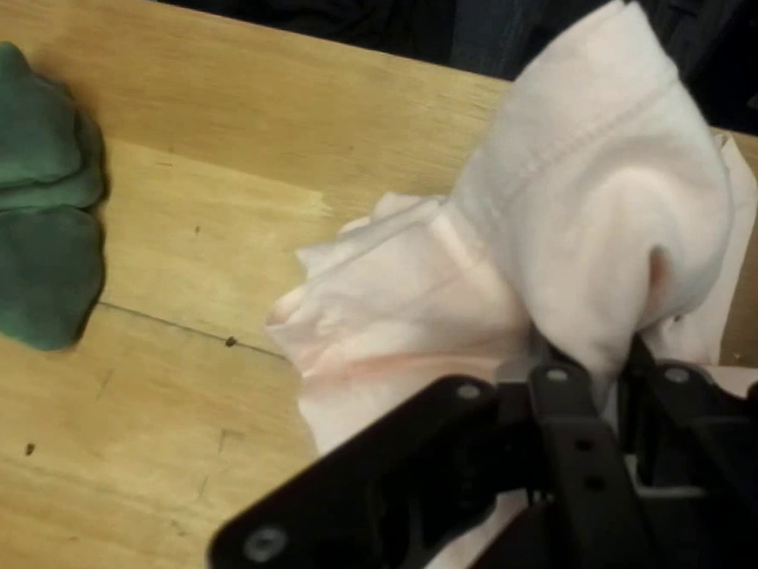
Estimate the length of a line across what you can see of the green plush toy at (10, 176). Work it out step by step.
Actual size ≈ 12.6 cm
Opposite edges: (10, 44), (10, 335)
Size in pixels = 335 − 44 = 291 px
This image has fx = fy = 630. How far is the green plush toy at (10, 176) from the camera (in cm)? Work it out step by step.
Distance from the camera = focal length × actual size / size in pixels = 630 × 12.6 / 291 = 27.3 cm
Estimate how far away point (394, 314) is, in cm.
18.0
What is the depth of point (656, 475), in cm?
12.8
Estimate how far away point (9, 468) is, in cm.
30.3
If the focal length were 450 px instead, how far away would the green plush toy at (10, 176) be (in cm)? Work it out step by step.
Distance from the camera = focal length × actual size / size in pixels = 450 × 12.6 / 291 = 19.5 cm
